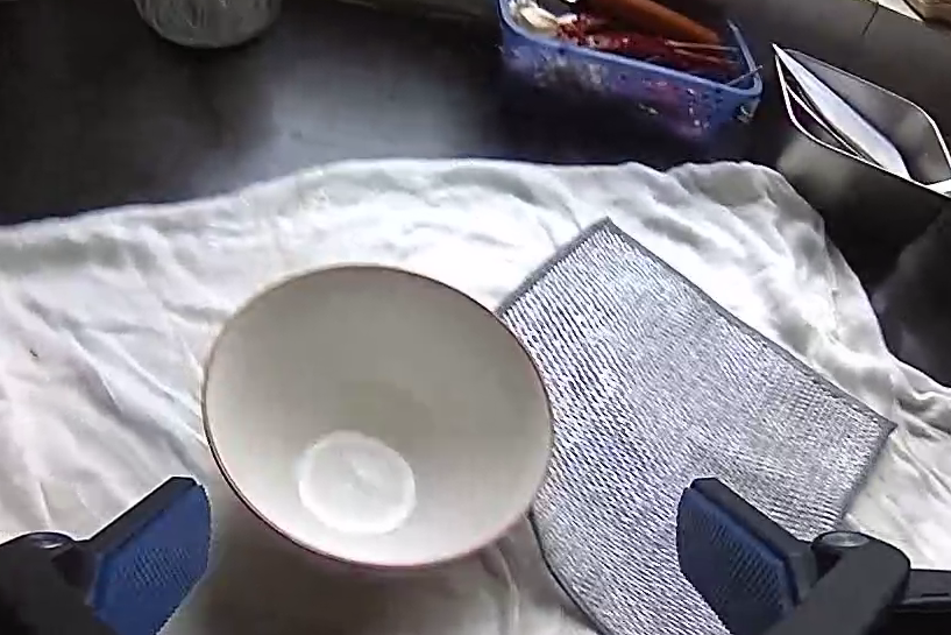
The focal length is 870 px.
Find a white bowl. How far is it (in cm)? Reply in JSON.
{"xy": [382, 422], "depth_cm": 32.0}
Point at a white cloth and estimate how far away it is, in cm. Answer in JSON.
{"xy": [14, 380], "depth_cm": 30.7}
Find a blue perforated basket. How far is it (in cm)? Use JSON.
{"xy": [693, 106], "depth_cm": 49.6}
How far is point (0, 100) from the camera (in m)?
0.410
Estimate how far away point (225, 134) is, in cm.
43.3
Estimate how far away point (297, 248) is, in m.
0.391
